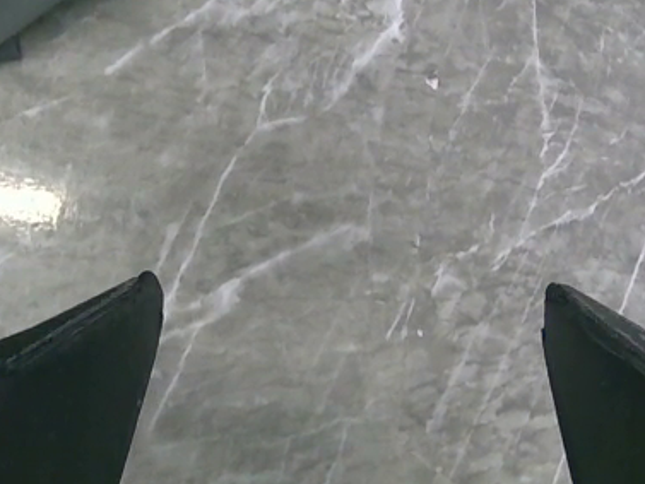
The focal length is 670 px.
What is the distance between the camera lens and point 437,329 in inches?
16.26

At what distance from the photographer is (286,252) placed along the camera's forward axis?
0.380 metres

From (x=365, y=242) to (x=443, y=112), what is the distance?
0.102 meters

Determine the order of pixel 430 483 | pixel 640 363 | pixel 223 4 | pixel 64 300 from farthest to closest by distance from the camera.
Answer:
1. pixel 430 483
2. pixel 223 4
3. pixel 64 300
4. pixel 640 363

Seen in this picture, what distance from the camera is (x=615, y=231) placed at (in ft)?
1.555

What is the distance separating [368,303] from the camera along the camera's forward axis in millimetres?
397

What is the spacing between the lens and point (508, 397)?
43.0 cm

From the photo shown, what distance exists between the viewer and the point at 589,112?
472 millimetres

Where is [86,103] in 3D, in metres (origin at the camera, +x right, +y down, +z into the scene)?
(-0.119, -0.070, 0.345)

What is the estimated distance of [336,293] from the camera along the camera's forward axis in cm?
39.0

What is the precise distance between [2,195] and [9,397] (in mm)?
263

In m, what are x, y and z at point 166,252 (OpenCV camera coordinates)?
(-0.080, 0.005, 0.356)

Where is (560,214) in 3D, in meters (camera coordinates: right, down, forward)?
(0.166, -0.019, 0.455)

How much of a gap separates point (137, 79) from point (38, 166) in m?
0.067

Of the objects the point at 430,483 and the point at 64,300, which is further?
the point at 430,483

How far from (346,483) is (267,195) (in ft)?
0.555

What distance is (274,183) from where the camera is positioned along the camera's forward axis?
38.0 centimetres

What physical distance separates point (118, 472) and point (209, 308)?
0.754 feet

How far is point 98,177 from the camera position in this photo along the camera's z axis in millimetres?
345

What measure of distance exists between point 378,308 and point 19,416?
1.025ft

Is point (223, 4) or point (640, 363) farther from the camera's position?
point (223, 4)

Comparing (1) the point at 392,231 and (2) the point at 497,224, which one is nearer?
(1) the point at 392,231

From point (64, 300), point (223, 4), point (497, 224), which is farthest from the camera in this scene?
point (497, 224)
